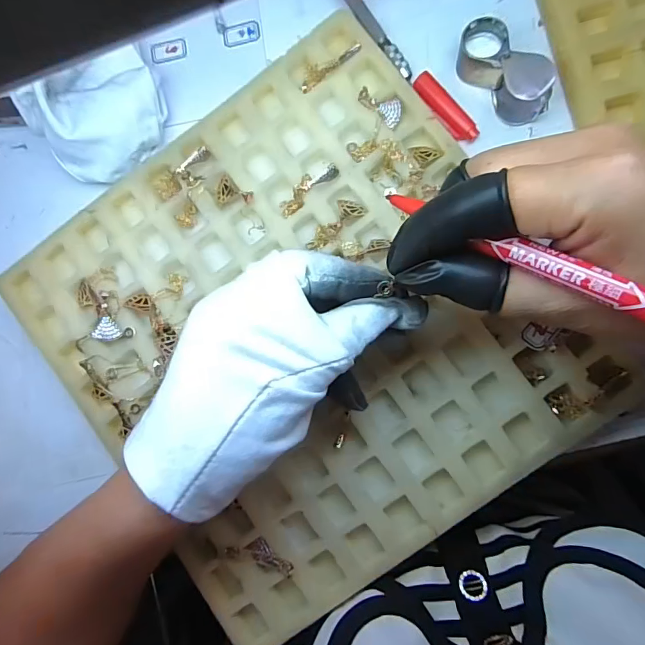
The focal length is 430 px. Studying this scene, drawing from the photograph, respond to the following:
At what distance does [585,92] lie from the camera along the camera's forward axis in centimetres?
23.3

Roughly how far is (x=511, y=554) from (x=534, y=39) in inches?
11.26

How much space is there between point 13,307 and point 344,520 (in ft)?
0.734

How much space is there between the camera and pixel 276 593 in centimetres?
23.6

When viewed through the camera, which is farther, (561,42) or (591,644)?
(561,42)

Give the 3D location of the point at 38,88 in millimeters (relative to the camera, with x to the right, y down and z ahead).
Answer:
(-151, -125, 233)

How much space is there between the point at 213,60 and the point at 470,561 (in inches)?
13.16

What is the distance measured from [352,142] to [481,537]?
23.9 cm

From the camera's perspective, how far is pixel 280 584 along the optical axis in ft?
0.781

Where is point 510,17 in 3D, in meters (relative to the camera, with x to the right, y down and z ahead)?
(0.108, -0.174, 0.254)

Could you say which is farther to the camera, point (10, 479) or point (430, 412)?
point (10, 479)

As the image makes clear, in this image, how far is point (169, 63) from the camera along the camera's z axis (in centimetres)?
27.5

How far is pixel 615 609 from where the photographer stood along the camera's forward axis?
0.187 metres

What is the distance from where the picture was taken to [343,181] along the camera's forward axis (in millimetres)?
242

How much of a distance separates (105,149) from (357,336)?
0.620ft

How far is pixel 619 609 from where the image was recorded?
18.6 cm

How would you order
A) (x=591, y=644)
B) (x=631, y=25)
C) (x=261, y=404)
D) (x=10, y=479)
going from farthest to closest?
(x=10, y=479) → (x=631, y=25) → (x=591, y=644) → (x=261, y=404)

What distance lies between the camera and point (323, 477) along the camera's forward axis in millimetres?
234

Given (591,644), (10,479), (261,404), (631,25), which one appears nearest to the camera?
(261,404)

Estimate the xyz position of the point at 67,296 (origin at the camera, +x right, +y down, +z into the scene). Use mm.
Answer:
(-149, -15, 253)

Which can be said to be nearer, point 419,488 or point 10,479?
point 419,488

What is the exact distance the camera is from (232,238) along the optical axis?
0.245 metres

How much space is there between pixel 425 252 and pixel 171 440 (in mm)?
114
